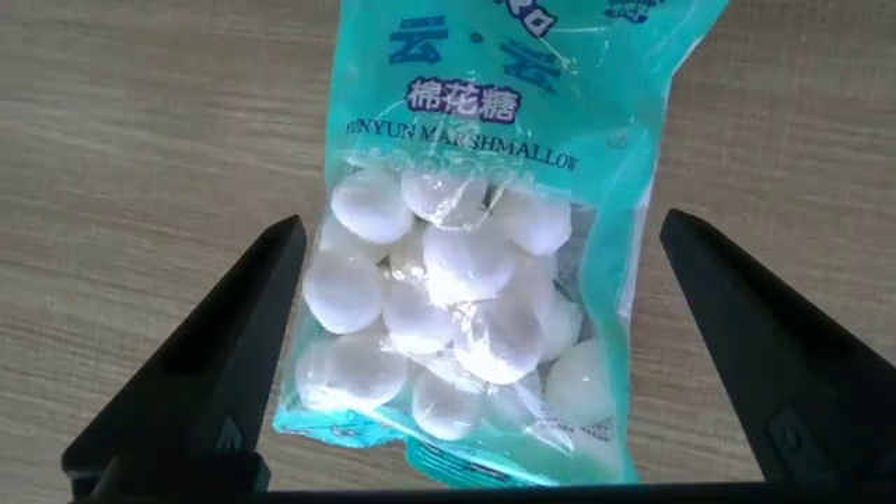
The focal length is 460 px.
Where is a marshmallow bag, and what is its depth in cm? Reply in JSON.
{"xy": [469, 280], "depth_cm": 13.7}
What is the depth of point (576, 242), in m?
0.137
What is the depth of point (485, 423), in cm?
14.3
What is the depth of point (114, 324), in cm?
20.7
